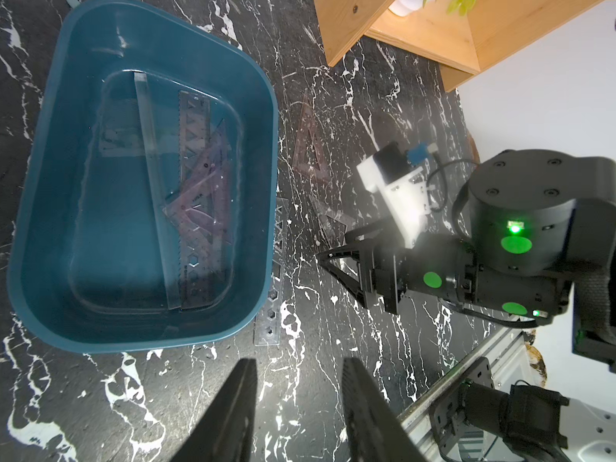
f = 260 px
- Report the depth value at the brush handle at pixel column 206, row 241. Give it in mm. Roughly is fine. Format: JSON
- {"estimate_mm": null}
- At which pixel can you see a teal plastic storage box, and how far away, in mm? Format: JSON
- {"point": [57, 208], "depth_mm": 184}
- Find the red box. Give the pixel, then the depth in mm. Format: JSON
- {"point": null, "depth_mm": null}
